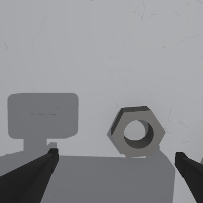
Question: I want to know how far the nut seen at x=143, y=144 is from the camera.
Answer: Around 7.3 in.

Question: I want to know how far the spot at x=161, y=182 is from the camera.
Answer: Around 8.0 in.

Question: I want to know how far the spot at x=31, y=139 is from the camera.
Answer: Around 7.8 in.

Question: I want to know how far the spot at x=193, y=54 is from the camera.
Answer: Around 7.3 in.

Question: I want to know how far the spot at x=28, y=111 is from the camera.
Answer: Around 7.7 in.

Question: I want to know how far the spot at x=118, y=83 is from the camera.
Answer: Around 7.5 in.

